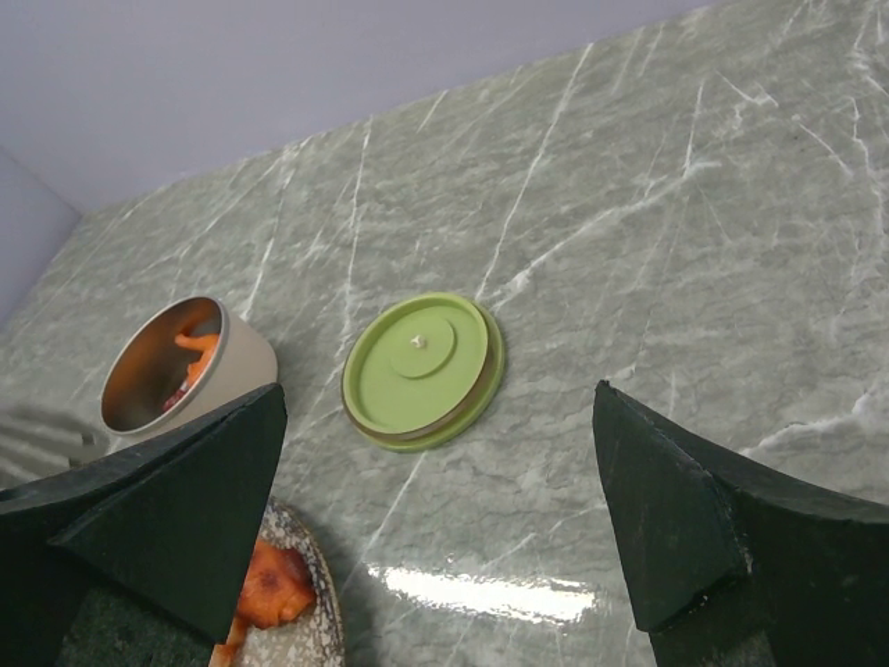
Edge to edge, how wide is the green lid? In cm, please.
roughly 10.7 centimetres
Range to the food at 275,591? In cm, please.
roughly 28.7 centimetres
